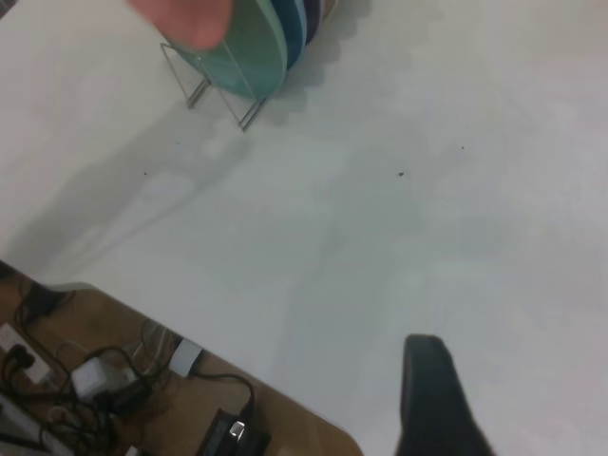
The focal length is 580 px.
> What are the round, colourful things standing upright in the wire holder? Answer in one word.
Plates
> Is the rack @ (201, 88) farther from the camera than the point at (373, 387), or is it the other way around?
rack @ (201, 88)
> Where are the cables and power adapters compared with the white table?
They are on the brown floor below the table's edge.
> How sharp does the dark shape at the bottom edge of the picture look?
Blurry and out of focus
